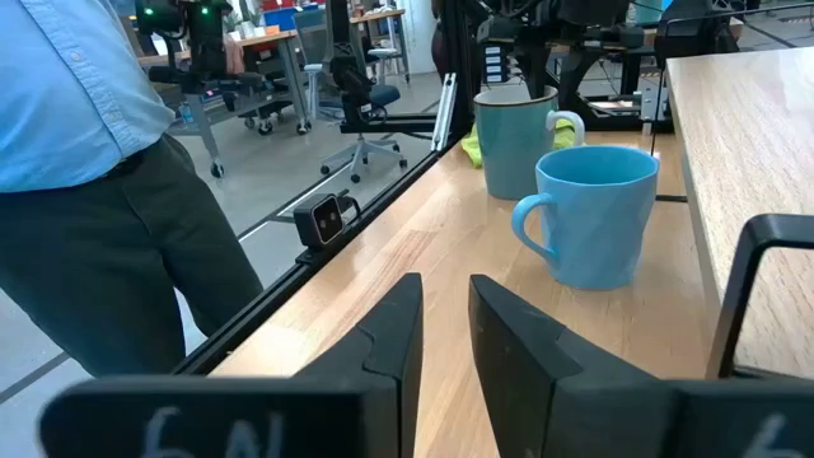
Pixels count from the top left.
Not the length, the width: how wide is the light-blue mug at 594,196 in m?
0.088
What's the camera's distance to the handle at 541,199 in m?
0.316
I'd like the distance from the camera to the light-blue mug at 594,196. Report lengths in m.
0.290
